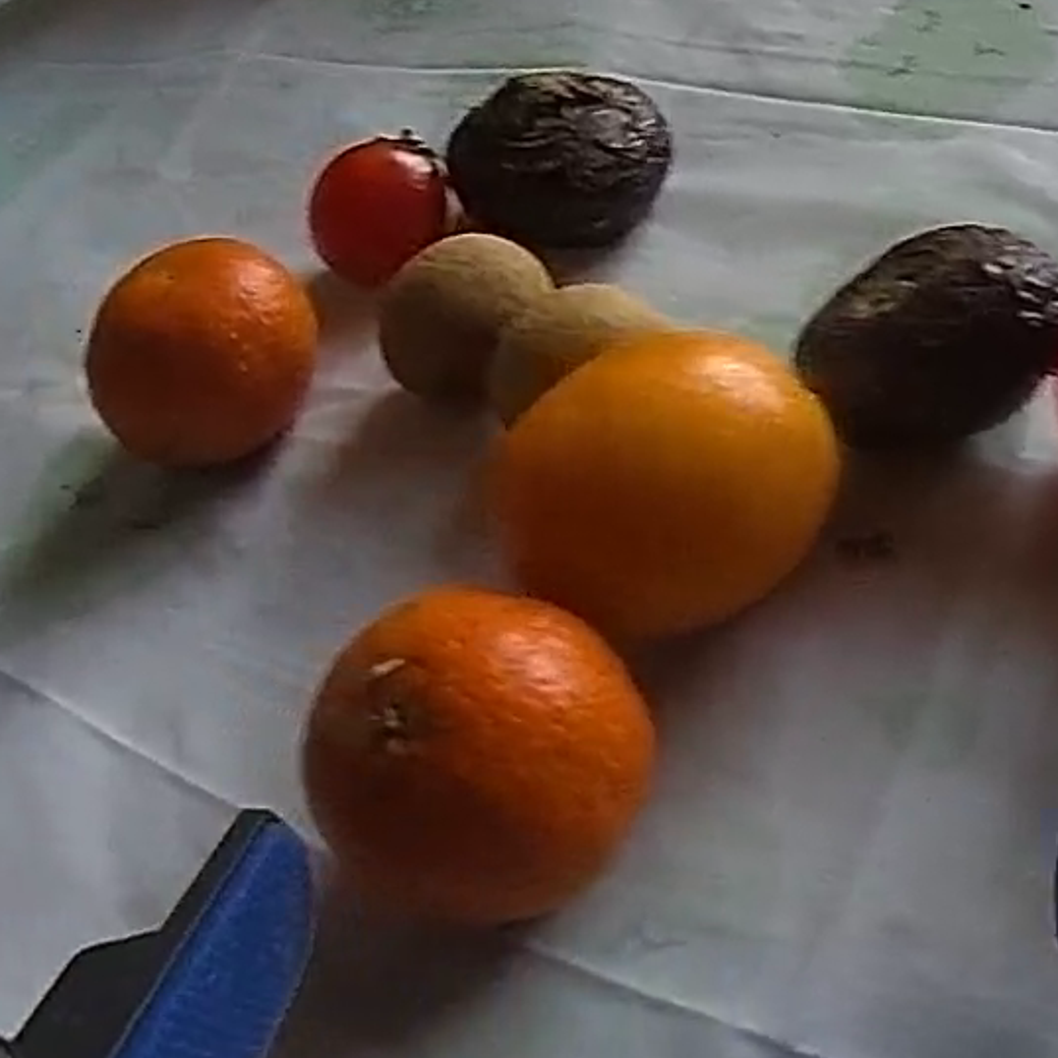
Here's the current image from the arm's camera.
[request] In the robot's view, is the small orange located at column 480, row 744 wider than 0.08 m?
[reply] No.
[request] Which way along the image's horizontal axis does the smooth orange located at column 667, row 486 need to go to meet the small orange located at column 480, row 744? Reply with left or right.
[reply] Left.
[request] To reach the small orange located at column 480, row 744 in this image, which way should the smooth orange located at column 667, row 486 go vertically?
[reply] Down.
